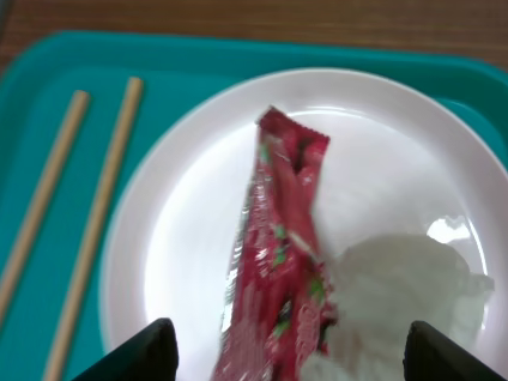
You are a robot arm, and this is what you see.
From the camera's view, to reach the tray at pixel column 187, row 67, which way must the plate at pixel column 416, row 180 travel horizontally?
left

If someone slid the red wrapper at pixel column 277, row 309 over to the tray at pixel column 187, row 67, would it travel up or down in the frame?
up

Tell me whether the tray at pixel column 187, row 67 needs to go down or up in the image to reach the plate at pixel column 416, row 180.
down

left or right: which way does the red wrapper at pixel column 277, row 309 go to reach the plate at pixel column 416, row 180?
right

